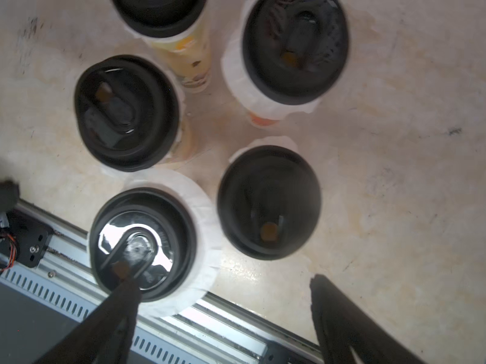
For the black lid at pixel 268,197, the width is 82 mm.
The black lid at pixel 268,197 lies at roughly 164 mm from the camera.
